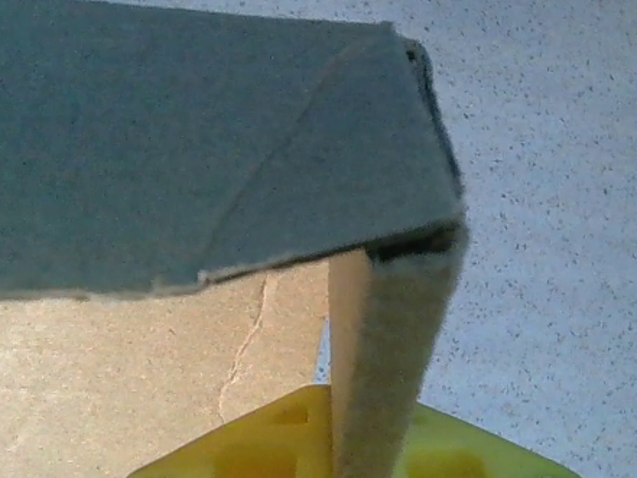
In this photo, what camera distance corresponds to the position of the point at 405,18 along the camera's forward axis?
42.0 centimetres

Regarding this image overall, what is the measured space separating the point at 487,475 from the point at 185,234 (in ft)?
0.154

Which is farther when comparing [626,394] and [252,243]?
[626,394]

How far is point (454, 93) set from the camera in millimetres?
422

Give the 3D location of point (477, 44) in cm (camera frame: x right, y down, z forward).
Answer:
(12.6, -15.5, 43.5)

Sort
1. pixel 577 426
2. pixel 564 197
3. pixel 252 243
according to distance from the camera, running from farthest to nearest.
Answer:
pixel 564 197, pixel 577 426, pixel 252 243

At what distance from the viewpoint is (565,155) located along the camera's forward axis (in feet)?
1.454

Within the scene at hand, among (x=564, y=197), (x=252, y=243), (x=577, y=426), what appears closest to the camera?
(x=252, y=243)

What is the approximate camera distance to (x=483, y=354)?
15.52 inches

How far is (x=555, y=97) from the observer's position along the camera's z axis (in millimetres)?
449

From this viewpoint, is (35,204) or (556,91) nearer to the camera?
(35,204)

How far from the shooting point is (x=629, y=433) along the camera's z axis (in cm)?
41.9

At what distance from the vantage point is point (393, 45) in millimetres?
53

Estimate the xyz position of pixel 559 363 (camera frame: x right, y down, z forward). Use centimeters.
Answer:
(17.7, 9.1, 41.1)

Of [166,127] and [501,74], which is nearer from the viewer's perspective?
[166,127]

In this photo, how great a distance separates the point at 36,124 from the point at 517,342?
1.318 ft

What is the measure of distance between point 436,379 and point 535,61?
0.878 ft

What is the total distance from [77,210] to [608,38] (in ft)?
1.780

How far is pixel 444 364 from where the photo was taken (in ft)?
1.262

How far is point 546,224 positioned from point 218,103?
0.420 m

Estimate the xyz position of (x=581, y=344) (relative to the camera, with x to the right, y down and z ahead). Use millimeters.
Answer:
(197, 79, 419)

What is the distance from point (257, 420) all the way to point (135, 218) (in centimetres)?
4.7

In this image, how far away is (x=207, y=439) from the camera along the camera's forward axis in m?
0.075
